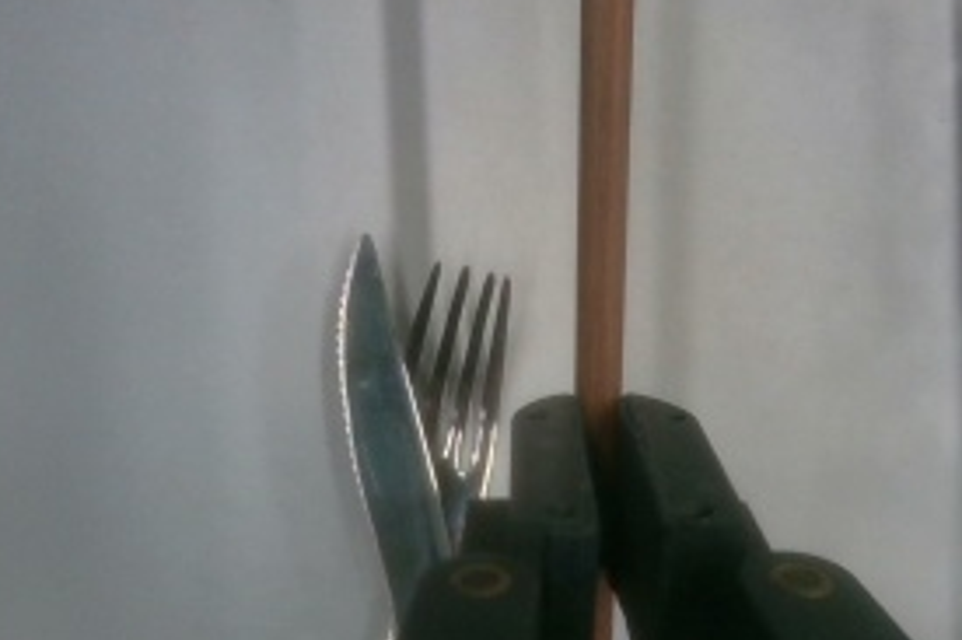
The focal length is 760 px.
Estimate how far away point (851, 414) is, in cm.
18.2
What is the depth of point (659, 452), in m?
0.081
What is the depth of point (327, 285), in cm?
15.6
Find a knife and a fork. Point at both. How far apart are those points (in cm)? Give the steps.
Knife: pixel (386, 431), depth ≈ 14.9 cm
Fork: pixel (456, 379), depth ≈ 16.1 cm
Difference across the image ≈ 1.6 cm
Depth difference = 16.1 − 14.9 = 1.2 cm
Straight-line distance = √(difference across the image² + depth difference²) = √(1.6² + 1.2²) = 2.0 cm
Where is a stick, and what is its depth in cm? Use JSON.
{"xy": [596, 183], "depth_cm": 8.6}
